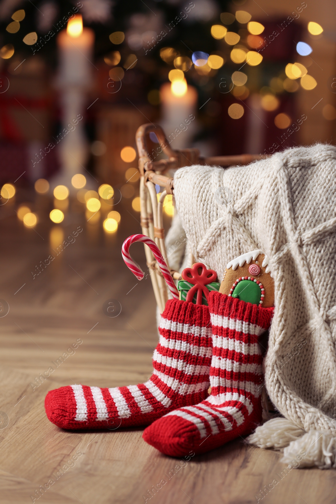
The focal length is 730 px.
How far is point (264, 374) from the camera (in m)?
0.92
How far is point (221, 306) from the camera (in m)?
0.91
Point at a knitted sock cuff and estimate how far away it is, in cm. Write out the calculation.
Pixel: (240, 310)
Edges: (208, 300), (271, 319)
Apparent size = √((271 − 208)² + (319 − 300)²) = 66 px
Actual size ≈ 8.2 cm
Depth = focal length × actual size ÷ apparent size = 730 × 8.2 ÷ 66 = 90.7 cm
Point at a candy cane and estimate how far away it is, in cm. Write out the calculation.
Pixel: (156, 256)
Edges: (125, 239), (178, 294)
Apparent size = √((178 − 125)² + (294 − 239)²) = 76 px
Actual size ≈ 10.4 cm
Depth = focal length × actual size ÷ apparent size = 730 × 10.4 ÷ 76 = 99.9 cm
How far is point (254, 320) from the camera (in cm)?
90.2
